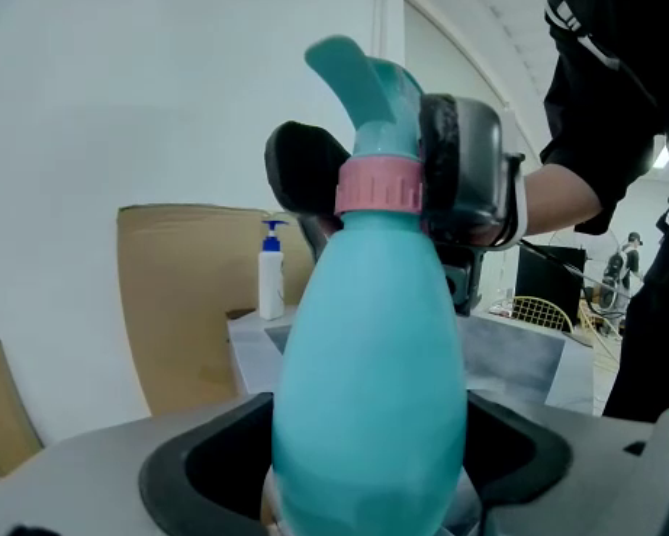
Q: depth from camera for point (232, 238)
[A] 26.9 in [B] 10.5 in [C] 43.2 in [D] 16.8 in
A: D
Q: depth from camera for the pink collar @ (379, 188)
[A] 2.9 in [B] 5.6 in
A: A
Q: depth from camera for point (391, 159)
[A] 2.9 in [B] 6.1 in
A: A
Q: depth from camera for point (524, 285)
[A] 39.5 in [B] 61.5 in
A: A
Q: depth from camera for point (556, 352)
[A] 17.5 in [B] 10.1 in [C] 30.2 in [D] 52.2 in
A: B
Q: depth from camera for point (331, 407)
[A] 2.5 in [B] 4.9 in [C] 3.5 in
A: A
